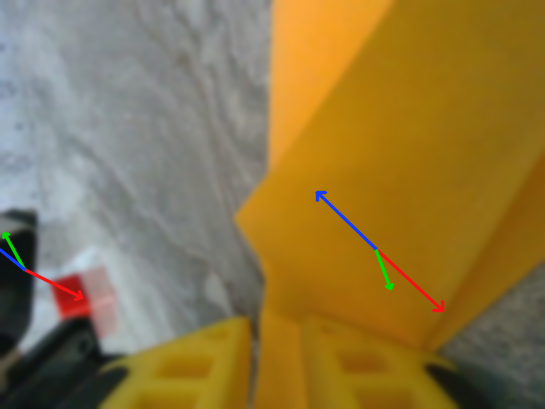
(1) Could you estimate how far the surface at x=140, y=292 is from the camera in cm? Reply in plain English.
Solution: The distance between the lens and the surface at x=140, y=292 is 23.0 cm.
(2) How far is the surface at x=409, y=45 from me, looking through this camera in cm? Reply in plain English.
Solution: The camera sees the surface at x=409, y=45 at a depth of 5.5 cm.
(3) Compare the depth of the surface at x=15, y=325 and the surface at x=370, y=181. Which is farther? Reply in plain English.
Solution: Ranking the surface at x=15, y=325 and the surface at x=370, y=181 by depth, the farther comes out as the surface at x=15, y=325.
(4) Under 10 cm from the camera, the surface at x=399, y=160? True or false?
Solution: True.
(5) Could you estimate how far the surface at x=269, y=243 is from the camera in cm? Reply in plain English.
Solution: Measured from the camera, the surface at x=269, y=243 is 8.8 cm away.
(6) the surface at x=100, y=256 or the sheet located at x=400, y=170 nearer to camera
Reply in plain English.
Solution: When the surface at x=100, y=256 and the sheet located at x=400, y=170 are compared by distance to the camera, the closer is the sheet located at x=400, y=170.
